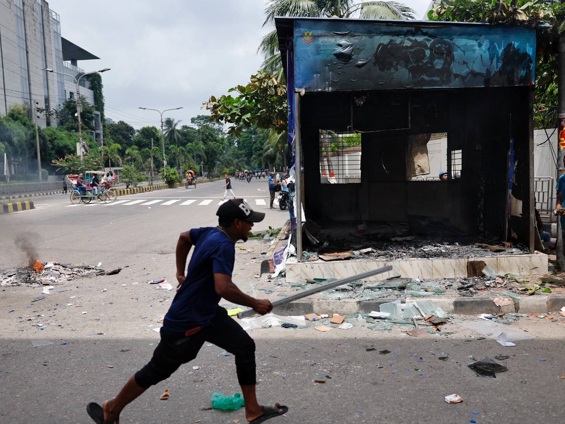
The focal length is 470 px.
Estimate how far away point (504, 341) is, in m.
4.266
